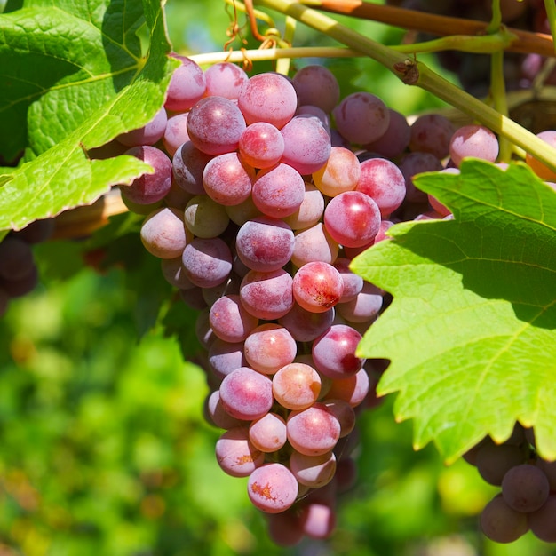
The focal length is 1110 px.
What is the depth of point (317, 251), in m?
0.35
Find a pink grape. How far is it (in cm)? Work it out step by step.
Pixel: (352, 218)
Edge pixels: (330, 200), (374, 236)
Size in pixels = sqrt((374 - 330)^2 + (236 - 200)^2) = 57 px
Real size: about 1.8 cm
Depth = focal length * real size / size in pixels = 1110 * 1.8 / 57 = 35.1 cm
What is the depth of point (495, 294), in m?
0.34
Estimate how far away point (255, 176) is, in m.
0.34
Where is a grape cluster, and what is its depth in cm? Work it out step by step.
Pixel: (285, 259)
Edge pixels: (278, 75), (289, 544)
Size in pixels = sqrt((289 - 278)^2 + (544 - 75)^2) = 469 px
Real size: about 14.9 cm
Depth = focal length * real size / size in pixels = 1110 * 14.9 / 469 = 35.3 cm
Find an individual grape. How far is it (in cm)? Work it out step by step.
Pixel: (267, 99)
Edge pixels: (239, 96), (297, 103)
Size in pixels = sqrt((297 - 239)^2 + (103 - 96)^2) = 58 px
Real size: about 1.8 cm
Depth = focal length * real size / size in pixels = 1110 * 1.8 / 58 = 34.4 cm
